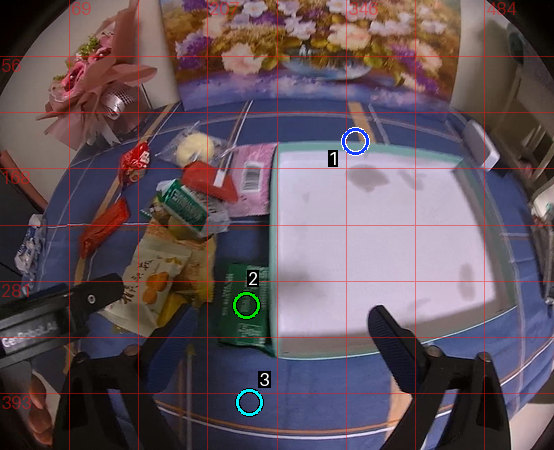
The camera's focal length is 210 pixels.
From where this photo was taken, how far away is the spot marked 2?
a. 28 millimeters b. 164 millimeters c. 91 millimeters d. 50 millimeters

b.

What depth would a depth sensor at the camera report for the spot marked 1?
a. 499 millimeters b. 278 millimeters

b.

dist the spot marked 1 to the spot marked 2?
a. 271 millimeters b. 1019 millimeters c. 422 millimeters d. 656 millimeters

a.

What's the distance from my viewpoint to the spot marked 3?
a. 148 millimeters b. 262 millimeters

a.

